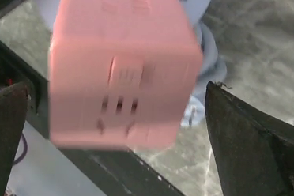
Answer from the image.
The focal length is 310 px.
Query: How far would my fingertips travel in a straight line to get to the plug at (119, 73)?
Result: 1.4 inches.
